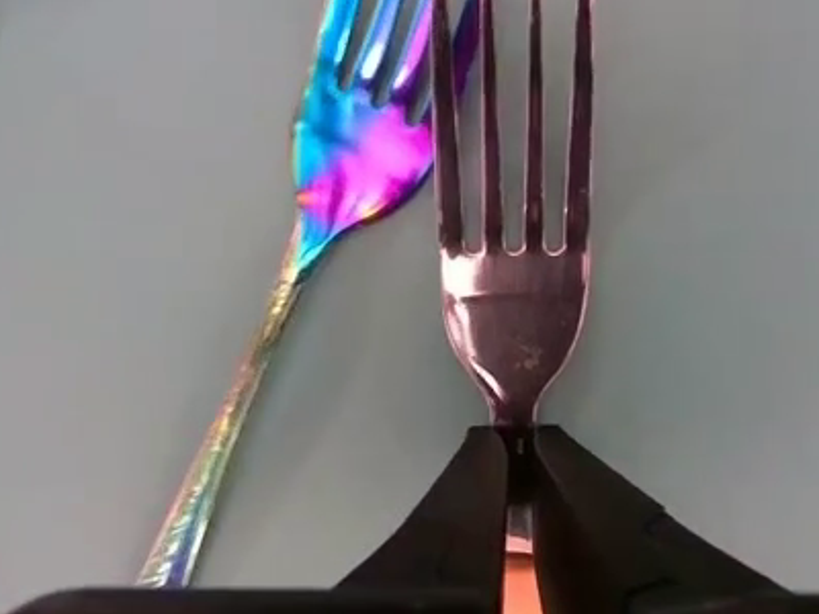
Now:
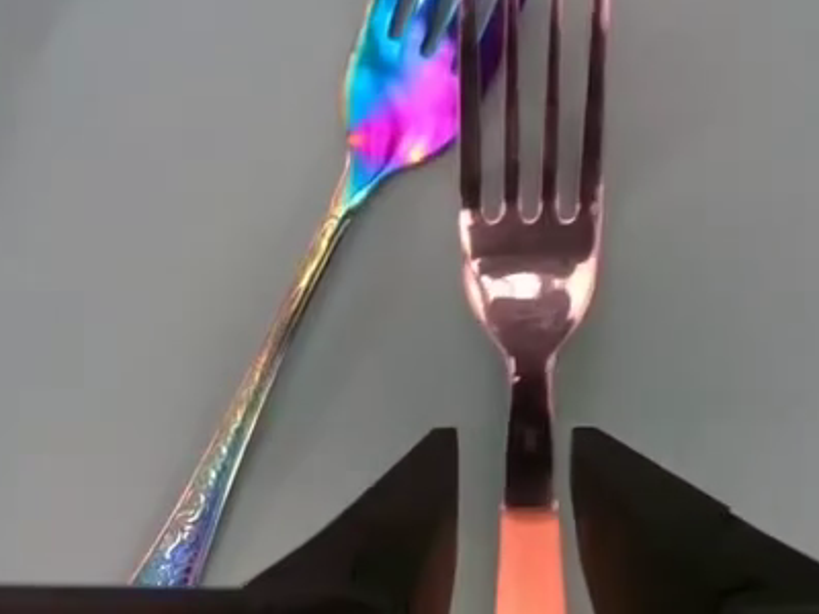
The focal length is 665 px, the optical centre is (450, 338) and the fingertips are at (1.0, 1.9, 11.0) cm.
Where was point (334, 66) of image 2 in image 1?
[282, 116]
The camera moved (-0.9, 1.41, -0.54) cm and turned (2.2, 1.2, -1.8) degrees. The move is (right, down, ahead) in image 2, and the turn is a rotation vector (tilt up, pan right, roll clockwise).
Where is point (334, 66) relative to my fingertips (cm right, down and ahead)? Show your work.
Match in image 1: (282, 116)
Lens distortion: small
Corrected for the turn = (282, 116) rotated by (-2.2, -1.2, 1.8) degrees = (276, 138)
Parallax in y = 138 - 66 = 72 px
Pixels from centre = 138 - 338 = -200 px
Depth = (focal length * move down - pixels from centre * move ahead) / parallax = (665 * 1.41 - (-200) * (-0.54)) / 72 = (937.65 - 108) / 72 = 829.65 / 72 = 11.5 cm
Right of the camera = (x - centre x) * depth / focal length = (334 - 450) * 11.5 / 665 = -2.0 cm
Down from the camera = (y - centre y) * depth / focal length = (66 - 338) * 11.5 / 665 = -4.7 cm
From the fingertips = (right, down, depth) - fingertips = (-2.0, -4.7, 11.5) - (1.0, 1.9, 11.0) = (-3.0, -6.6, 0.5) cm
Is that point where the fingertips would close? no
